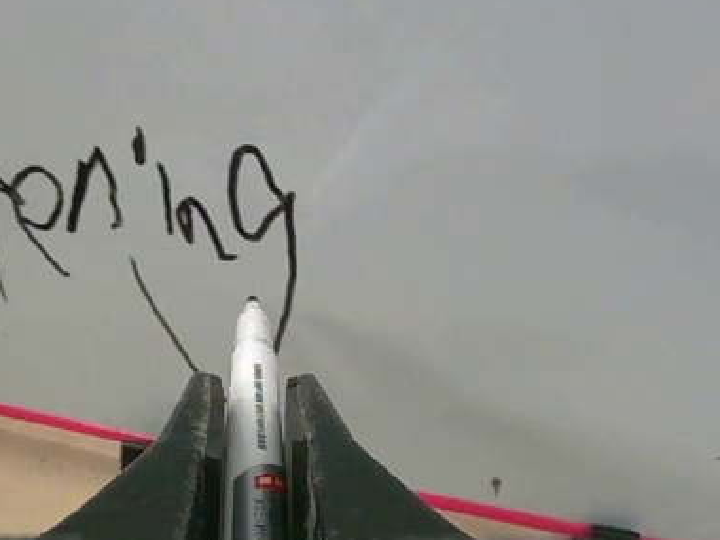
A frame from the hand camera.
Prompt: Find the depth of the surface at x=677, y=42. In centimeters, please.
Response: Around 16.3 centimeters.

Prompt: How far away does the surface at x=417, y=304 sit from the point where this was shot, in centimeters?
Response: Looks like 21.5 centimeters.

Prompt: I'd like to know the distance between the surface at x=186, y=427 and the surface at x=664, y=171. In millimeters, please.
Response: Roughly 113 millimeters in a straight line.

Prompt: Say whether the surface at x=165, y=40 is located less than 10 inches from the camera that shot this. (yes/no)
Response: Yes

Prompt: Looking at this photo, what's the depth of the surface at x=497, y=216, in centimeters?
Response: It's roughly 19.4 centimeters from the lens.

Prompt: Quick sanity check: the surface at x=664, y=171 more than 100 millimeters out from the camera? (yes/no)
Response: Yes

